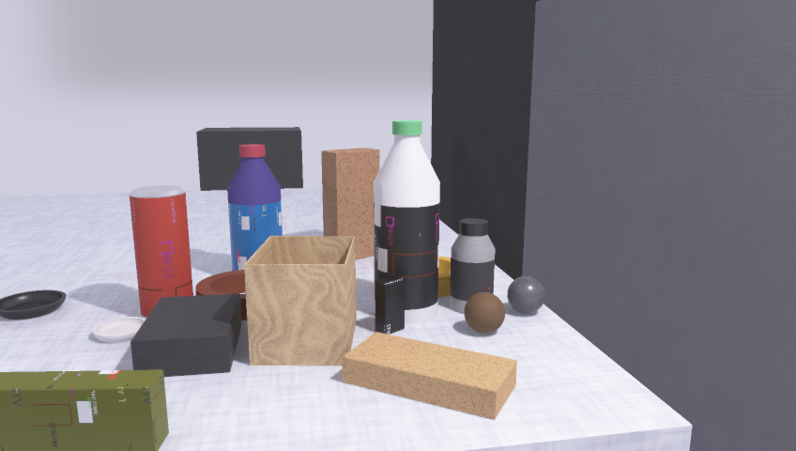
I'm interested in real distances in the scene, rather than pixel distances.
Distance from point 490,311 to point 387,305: 10 centimeters
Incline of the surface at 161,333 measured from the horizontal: 0 degrees
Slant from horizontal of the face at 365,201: 90 degrees
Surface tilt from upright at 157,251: 0 degrees
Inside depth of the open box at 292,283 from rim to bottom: 9 centimeters
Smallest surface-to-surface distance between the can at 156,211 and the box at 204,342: 2 centimeters
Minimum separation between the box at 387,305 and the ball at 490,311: 6 centimeters
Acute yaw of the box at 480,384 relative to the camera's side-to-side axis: 26 degrees
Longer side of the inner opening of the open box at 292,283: 10 centimeters
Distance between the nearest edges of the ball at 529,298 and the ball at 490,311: 3 centimeters
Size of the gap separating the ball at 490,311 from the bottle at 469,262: 3 centimeters
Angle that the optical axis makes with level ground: 13 degrees
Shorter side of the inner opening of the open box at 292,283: 8 centimeters
